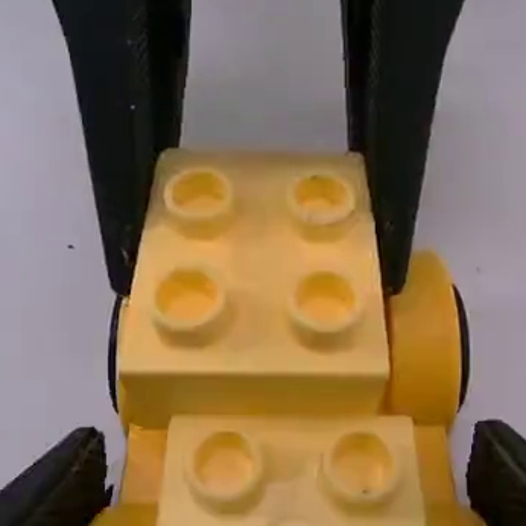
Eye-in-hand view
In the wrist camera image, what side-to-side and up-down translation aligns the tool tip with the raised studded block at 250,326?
Move 0.6 centimetres left and 3.1 centimetres up.
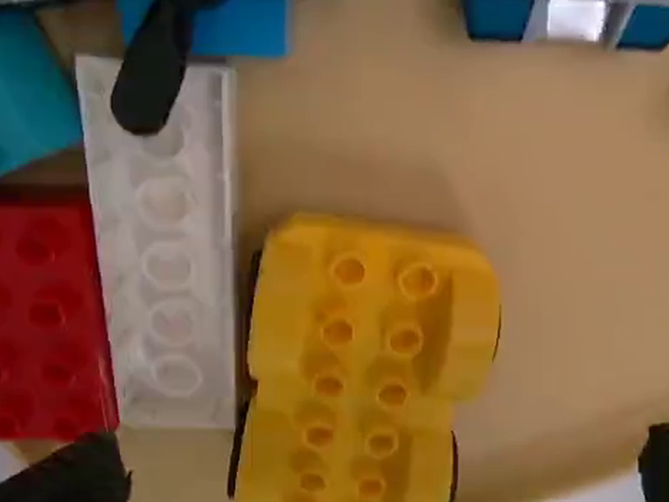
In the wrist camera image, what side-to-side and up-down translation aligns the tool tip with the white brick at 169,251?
Move 5.3 centimetres left and 1.3 centimetres up.
